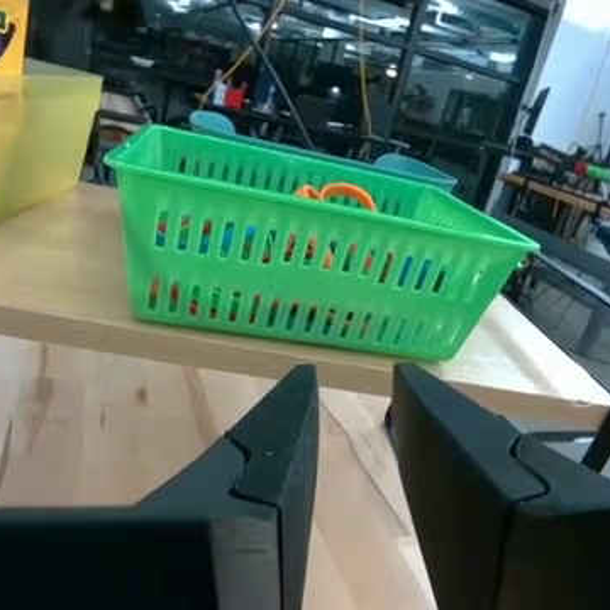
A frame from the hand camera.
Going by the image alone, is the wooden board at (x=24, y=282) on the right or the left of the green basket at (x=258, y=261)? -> Left.
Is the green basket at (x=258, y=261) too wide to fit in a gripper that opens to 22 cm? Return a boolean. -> False
